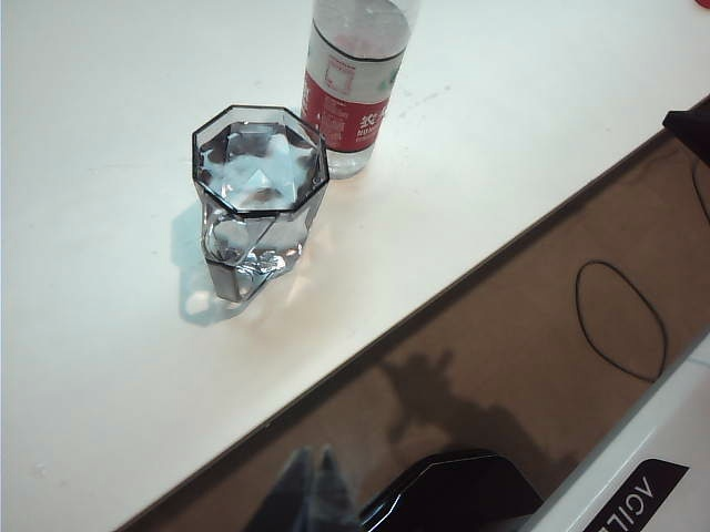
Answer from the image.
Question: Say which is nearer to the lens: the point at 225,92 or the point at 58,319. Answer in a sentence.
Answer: Pretty sure it's the point at 58,319.

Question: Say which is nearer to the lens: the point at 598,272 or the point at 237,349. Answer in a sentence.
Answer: Pretty sure it's the point at 237,349.

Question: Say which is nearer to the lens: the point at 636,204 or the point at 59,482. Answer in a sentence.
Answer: Pretty sure it's the point at 59,482.

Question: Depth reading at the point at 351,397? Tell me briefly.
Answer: Looks like 934 mm.

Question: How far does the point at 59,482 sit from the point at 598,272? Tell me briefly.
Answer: 1171 mm or so.

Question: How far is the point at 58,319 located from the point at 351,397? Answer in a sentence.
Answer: It's about 661 mm.

